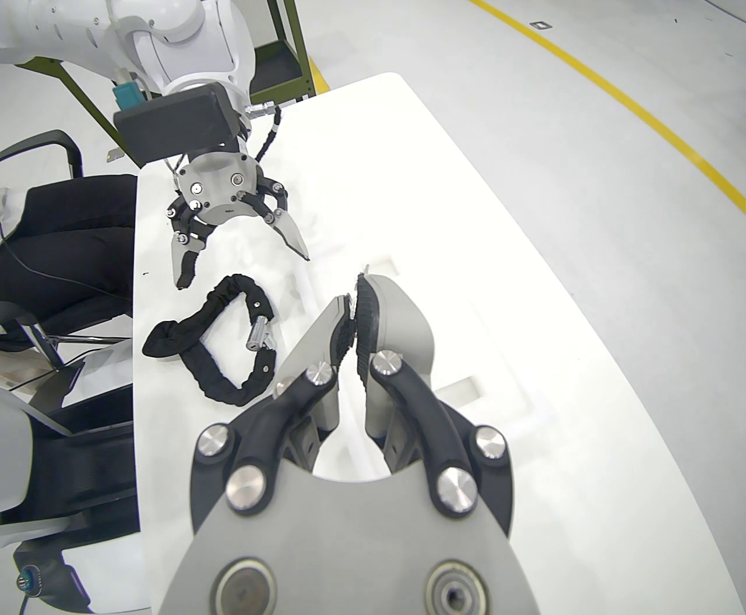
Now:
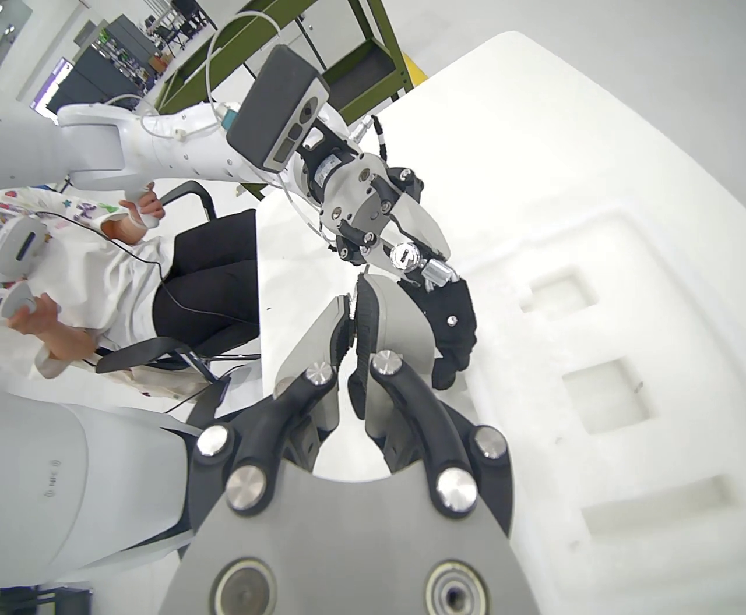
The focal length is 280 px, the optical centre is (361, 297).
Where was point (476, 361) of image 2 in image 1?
hidden
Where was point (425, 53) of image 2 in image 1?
[332, 71]
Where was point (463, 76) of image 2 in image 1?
[355, 98]
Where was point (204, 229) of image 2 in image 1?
[66, 187]
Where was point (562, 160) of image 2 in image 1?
[415, 177]
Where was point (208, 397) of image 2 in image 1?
[52, 385]
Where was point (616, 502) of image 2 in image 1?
hidden
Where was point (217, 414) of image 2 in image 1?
[64, 403]
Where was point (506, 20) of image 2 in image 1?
[404, 62]
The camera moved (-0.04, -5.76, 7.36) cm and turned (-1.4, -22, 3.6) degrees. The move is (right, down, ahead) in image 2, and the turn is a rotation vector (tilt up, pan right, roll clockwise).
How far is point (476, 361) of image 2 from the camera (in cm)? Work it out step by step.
Match in image 1: hidden, so can't triangulate
Depth ≈ 26.3 cm
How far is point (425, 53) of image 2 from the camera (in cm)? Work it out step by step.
Match in image 1: (332, 71)
Lens distortion: too large to triangulate
Depth ≈ 155.8 cm
